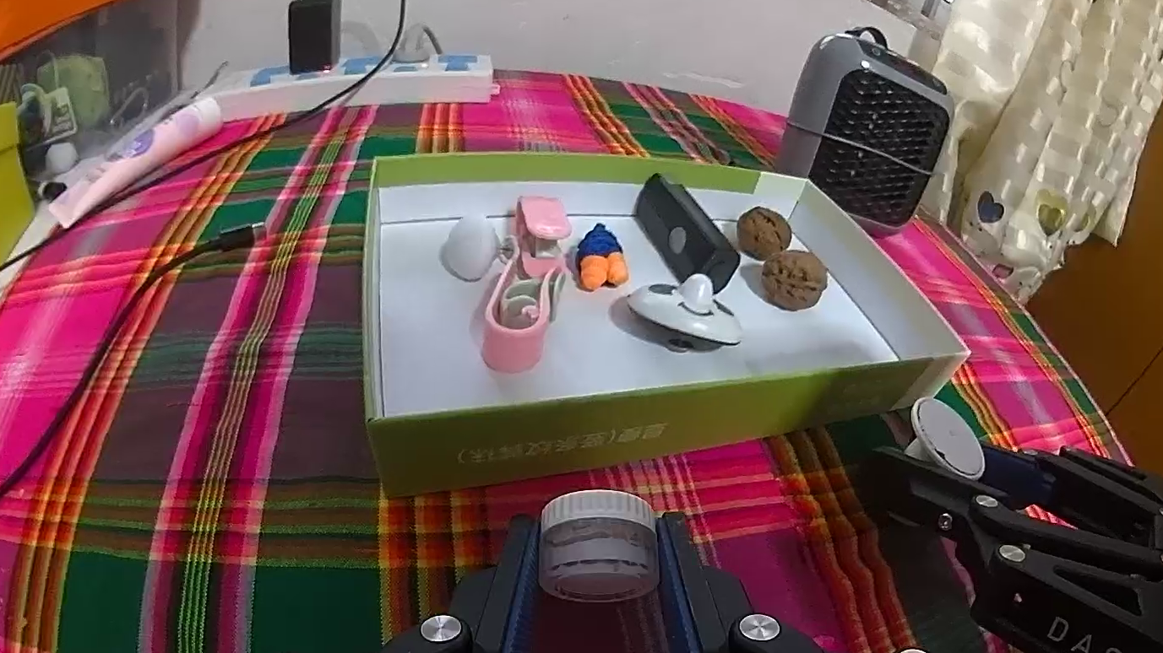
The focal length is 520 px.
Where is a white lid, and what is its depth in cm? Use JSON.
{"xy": [589, 502], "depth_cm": 11.3}
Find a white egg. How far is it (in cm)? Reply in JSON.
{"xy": [472, 243], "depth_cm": 18.9}
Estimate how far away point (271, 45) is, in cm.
38.2
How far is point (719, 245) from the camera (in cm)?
21.0
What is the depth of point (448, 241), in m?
0.19
